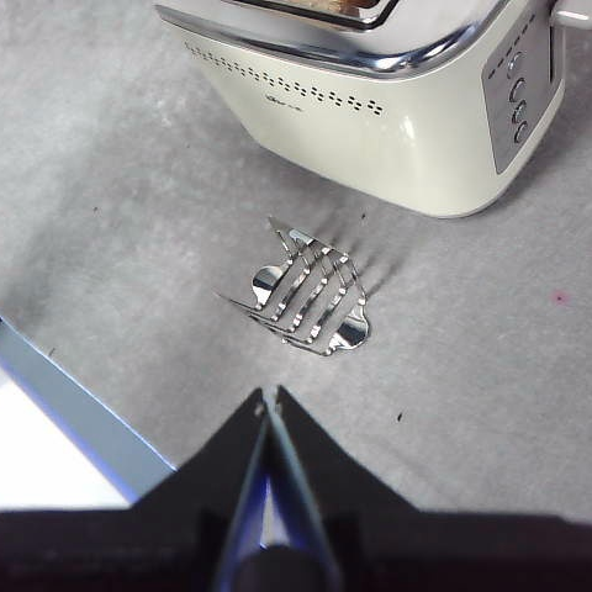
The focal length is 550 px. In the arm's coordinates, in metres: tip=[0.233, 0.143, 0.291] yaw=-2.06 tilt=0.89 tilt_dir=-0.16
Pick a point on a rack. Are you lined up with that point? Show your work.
Rack: at (306, 301)
Spot straight below the gripper: (431, 521)
Offset right in the image ~ -0.076 m
Offset up in the image ~ 0.164 m
Image right, in the arm's axes = (cos(yaw), sin(yaw)) = (cos(-2.06), sin(-2.06)) = (-0.470, -0.883)
Image up, in the arm's axes = (-sin(yaw), cos(yaw)) = (0.883, -0.470)
Move = offset right * image right + offset up * image up = -0.076 * (-0.470, -0.883) + 0.164 * (0.883, -0.470) = (0.181, -0.010) m
New position = tip + move = (0.233, 0.143) + (0.181, -0.010) = (0.414, 0.133) m
Distance to move = sqrt(0.181**2 + (-0.010)**2) = 0.181 m
Lined up (within 0.02 m)? 0.181 >= 0.02, so no
